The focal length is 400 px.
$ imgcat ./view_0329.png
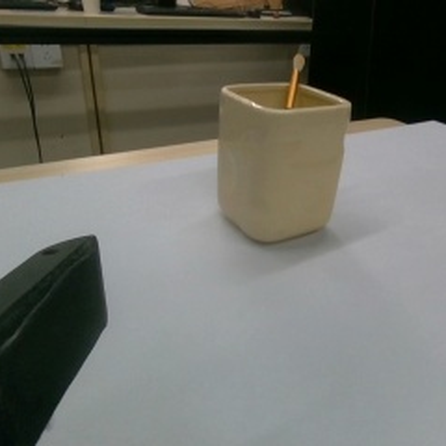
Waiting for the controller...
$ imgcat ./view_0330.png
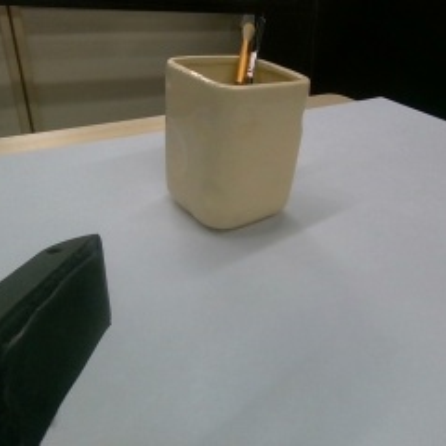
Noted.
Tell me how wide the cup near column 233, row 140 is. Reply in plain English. I'd say 9.8 cm.
